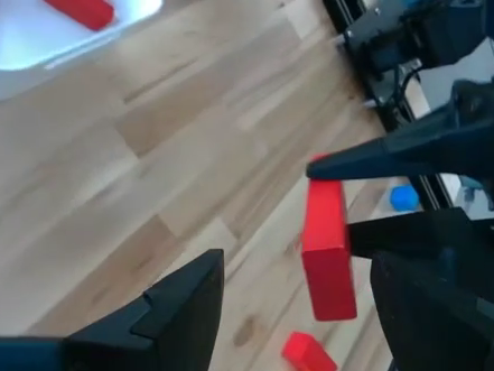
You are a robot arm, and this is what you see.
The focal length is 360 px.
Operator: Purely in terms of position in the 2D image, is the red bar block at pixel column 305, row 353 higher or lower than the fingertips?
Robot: Lower
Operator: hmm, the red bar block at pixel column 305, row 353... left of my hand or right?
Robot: Right
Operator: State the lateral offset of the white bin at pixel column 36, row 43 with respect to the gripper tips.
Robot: Left: 0.185 m
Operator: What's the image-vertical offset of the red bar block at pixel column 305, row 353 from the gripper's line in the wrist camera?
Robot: Down: 0.225 m
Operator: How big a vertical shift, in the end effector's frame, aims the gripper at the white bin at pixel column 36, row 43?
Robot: Up: 0.077 m
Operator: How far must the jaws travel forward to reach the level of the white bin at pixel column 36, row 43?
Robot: 0.194 m
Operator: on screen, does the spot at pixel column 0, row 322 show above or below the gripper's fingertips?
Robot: Below
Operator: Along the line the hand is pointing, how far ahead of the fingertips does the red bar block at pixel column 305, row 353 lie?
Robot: 0.212 m
